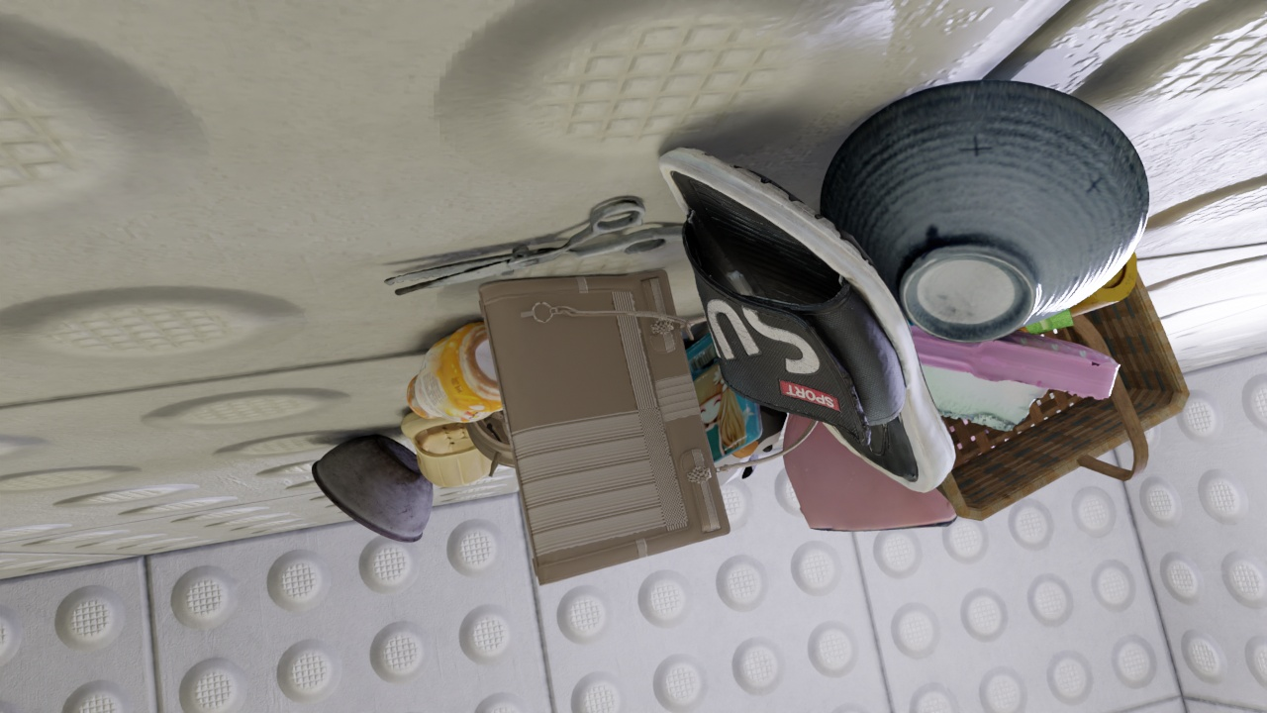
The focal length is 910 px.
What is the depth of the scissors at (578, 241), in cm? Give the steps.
Opposite edges: (385, 280), (679, 226)
Actual span across the line of sight ≈ 15.9 cm
Apparent span = √((679 − 385)² + (280 − 226)²) = 299 px
Depth = focal length × actual span / apparent span = 910 × 15.9 / 299 = 48.4 cm
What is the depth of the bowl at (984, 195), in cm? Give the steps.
Opposite edges: (821, 211), (1148, 211)
Actual span across the line of sight ≈ 14.1 cm
Apparent span = 1148 − 821 = 327 px
Depth = focal length × actual span / apparent span = 910 × 14.1 / 327 = 39.2 cm
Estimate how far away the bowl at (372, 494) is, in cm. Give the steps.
Opposite edges: (313, 463), (425, 528)
Actual span across the line of sight ≈ 14.5 cm
Apparent span = √((425 − 313)² + (528 − 463)²) = 129 px
Depth = focal length × actual span / apparent span = 910 × 14.5 / 129 = 102.3 cm
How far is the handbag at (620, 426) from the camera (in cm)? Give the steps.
Opposite edges: (567, 277), (633, 560)
Actual span across the line of sight ≈ 17.7 cm
Apparent span = √((633 − 567)² + (560 − 277)²) = 291 px
Depth = focal length × actual span / apparent span = 910 × 17.7 / 291 = 55.4 cm
